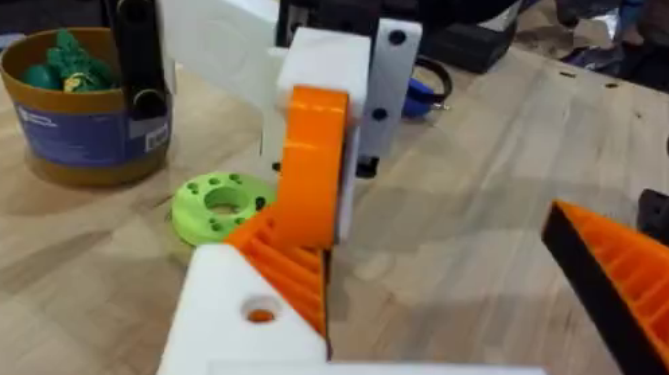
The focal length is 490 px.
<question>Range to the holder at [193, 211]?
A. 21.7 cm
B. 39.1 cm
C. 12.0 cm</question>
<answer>B</answer>
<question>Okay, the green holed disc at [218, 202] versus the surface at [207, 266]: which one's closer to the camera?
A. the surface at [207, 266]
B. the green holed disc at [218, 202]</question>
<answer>A</answer>
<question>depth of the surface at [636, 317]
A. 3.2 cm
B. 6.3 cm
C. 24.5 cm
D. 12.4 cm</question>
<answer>D</answer>
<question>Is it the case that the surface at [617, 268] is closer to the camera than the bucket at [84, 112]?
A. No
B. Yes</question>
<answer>B</answer>
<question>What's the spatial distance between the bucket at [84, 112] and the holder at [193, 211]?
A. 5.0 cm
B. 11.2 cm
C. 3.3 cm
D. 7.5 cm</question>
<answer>B</answer>
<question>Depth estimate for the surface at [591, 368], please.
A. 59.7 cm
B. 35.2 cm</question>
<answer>B</answer>
